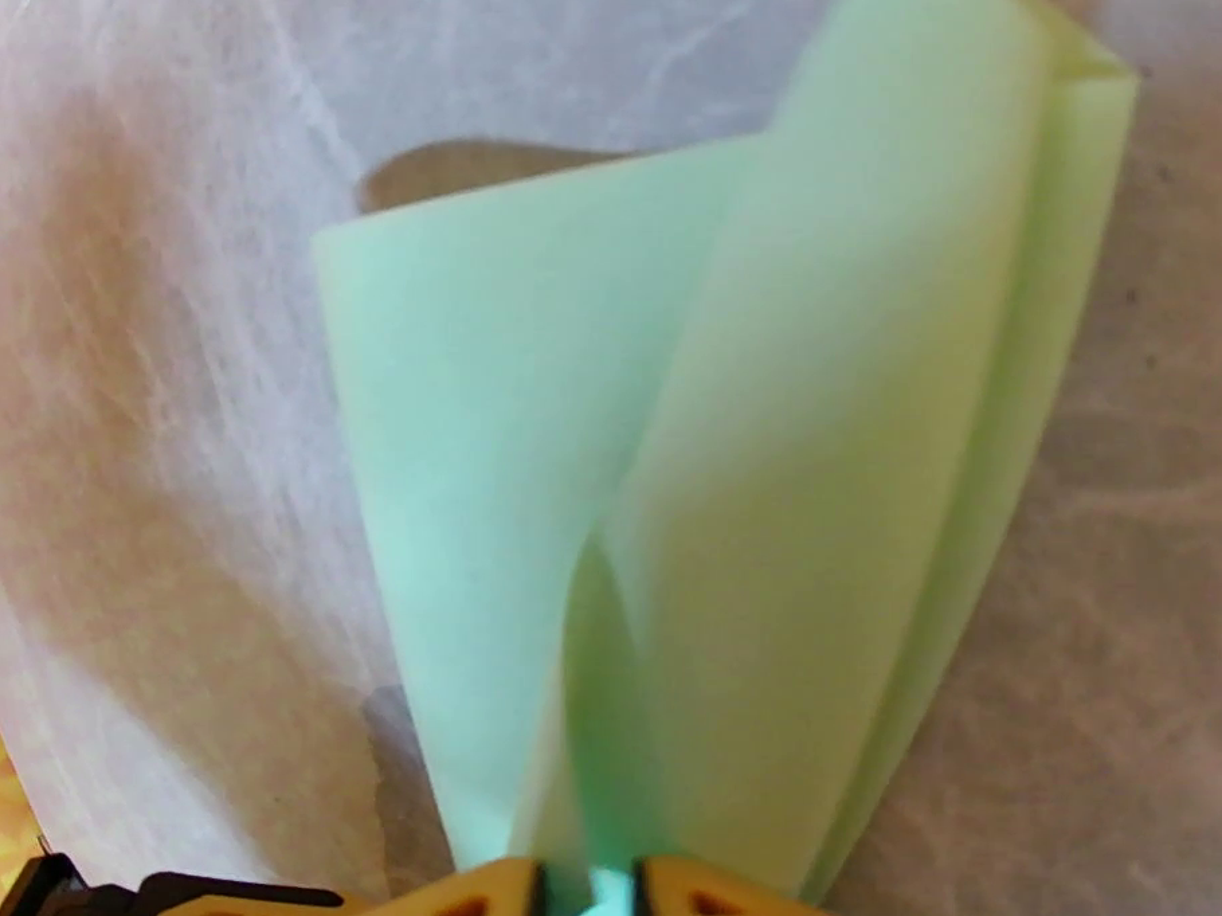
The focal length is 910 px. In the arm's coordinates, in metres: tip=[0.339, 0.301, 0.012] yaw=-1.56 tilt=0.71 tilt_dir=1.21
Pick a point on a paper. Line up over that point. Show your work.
Paper: at (771, 348)
Going straight down, the gripper lands at: (596, 857)
Gap right in the image: about 0.016 m
Gap up in the image: about 0.057 m
Image right, in the arm's axes = (cos(yaw), sin(yaw)) = (cos(-1.56), sin(-1.56)) = (0.011, -1.000)
Image up, in the arm's axes = (-sin(yaw), cos(yaw)) = (1.000, 0.011)
Move = gap right * image right + gap up * image up = 0.016 * (0.011, -1.000) + 0.057 * (1.000, 0.011) = (0.057, -0.015) m
Goal = tip + move = (0.339, 0.301) + (0.057, -0.015) = (0.396, 0.286) m
Distance to move = sqrt(0.057^2 + (-0.015)^2) = 0.059 m
Lined up before the move (within 0.02 m)? 0.059 >= 0.02, so no
